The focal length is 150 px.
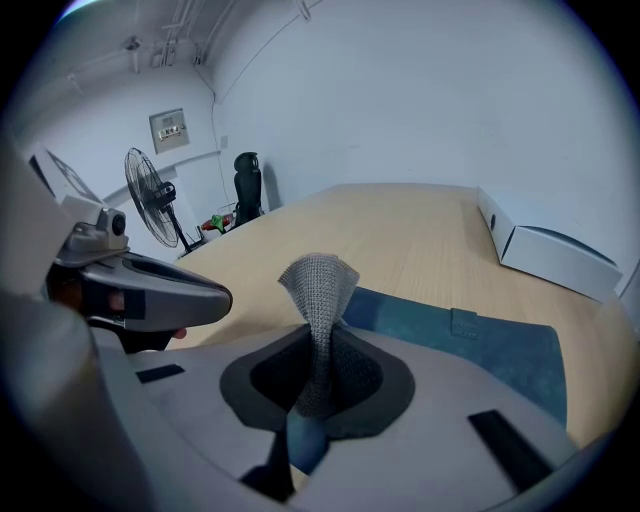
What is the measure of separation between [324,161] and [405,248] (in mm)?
1012

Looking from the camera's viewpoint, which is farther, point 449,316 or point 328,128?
point 328,128

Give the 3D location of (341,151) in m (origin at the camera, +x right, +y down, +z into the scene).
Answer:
(0.135, -0.649, 0.885)

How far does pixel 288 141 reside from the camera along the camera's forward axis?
1116 mm

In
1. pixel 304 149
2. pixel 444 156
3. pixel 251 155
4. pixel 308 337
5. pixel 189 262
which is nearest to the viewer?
pixel 308 337

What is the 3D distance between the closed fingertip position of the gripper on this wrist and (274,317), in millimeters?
73

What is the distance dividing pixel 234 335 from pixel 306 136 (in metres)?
1.278

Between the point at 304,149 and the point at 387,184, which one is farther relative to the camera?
the point at 304,149

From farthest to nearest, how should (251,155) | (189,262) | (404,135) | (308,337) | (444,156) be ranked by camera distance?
1. (251,155)
2. (404,135)
3. (444,156)
4. (189,262)
5. (308,337)

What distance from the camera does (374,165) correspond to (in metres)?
0.799

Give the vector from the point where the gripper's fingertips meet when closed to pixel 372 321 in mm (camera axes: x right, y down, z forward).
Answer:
(49, 5, 8)

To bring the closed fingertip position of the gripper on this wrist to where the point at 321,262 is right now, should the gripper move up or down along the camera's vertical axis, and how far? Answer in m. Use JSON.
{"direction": "up", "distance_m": 0.045}

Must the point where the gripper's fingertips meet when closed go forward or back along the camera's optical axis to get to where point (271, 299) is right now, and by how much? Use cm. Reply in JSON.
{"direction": "forward", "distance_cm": 7.8}

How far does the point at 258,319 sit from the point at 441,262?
0.249 m

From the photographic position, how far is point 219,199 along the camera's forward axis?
6.768 feet

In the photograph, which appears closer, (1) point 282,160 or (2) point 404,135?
(2) point 404,135

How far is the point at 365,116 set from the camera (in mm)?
683

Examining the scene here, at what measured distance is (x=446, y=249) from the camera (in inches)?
7.81

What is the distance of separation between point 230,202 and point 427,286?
269.1 centimetres

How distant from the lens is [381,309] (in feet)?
0.398

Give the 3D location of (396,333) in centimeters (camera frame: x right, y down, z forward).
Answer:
(5.7, 6.3, 10.0)

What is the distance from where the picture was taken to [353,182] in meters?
0.941

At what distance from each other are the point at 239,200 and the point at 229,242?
109.9 cm

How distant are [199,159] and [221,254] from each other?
8.063 feet

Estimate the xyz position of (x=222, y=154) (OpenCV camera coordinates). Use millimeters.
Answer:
(-1481, -1450, 1822)

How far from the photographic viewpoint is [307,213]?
47.7 cm

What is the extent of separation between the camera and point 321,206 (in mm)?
526
